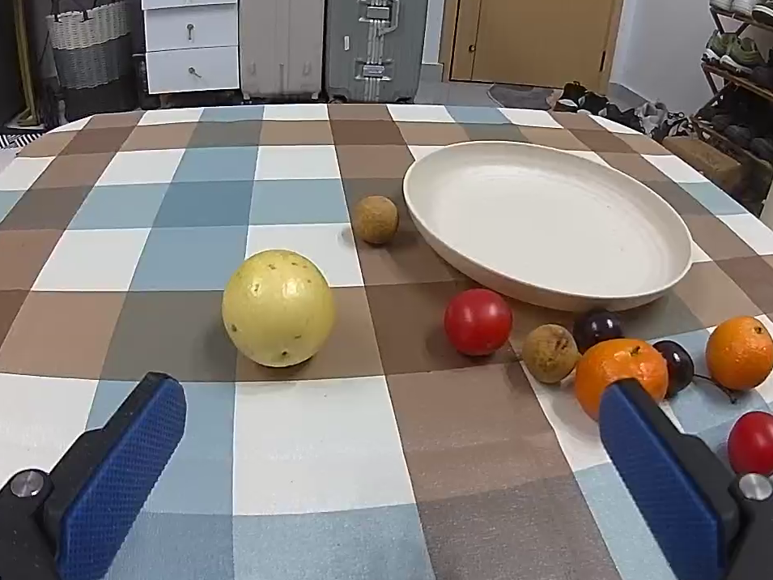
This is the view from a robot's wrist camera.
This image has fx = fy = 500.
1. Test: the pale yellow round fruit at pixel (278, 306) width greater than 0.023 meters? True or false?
true
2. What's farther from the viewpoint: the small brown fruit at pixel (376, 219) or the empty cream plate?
the empty cream plate
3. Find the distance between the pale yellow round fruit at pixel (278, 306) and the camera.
0.194 meters
